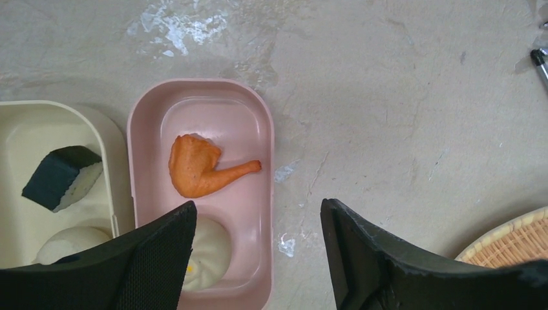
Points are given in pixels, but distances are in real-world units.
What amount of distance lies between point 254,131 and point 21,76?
0.617ft

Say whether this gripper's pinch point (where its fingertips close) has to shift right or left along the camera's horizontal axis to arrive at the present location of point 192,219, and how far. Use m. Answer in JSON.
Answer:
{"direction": "left", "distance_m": 0.035}

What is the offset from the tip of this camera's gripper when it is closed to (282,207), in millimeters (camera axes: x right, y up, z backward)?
(11, -21, -101)

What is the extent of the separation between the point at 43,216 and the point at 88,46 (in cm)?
14.4

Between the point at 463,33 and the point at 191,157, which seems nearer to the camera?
the point at 191,157

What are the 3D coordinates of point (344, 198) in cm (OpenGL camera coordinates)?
(6.0, -3.7, -25.2)

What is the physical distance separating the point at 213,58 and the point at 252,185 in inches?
4.41

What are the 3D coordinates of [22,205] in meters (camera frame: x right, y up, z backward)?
(-0.207, -0.039, -0.222)

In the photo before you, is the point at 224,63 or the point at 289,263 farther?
the point at 289,263

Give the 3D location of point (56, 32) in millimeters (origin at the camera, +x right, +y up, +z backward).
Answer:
(-174, 98, -216)

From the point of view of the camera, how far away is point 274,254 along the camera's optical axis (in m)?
0.255

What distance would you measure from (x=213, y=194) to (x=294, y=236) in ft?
0.271

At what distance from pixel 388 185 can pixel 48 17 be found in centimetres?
31.3

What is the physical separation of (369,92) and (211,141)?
0.143 m

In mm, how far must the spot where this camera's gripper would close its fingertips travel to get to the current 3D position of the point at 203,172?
87

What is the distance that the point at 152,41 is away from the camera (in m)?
0.223

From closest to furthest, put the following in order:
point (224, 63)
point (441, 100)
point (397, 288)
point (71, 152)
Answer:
point (397, 288), point (71, 152), point (224, 63), point (441, 100)

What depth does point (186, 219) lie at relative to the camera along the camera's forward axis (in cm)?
12.9

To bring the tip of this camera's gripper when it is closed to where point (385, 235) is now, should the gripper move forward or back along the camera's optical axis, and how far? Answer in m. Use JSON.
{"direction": "back", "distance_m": 0.052}

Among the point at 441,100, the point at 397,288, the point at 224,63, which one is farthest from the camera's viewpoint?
the point at 441,100

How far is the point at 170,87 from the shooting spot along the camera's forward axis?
0.664ft

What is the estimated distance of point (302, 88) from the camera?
0.238m

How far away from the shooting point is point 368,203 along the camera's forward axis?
254 mm

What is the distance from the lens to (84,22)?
0.216 m

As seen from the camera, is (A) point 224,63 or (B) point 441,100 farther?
(B) point 441,100

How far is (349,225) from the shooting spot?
0.113 m

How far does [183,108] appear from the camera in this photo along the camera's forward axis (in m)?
0.231
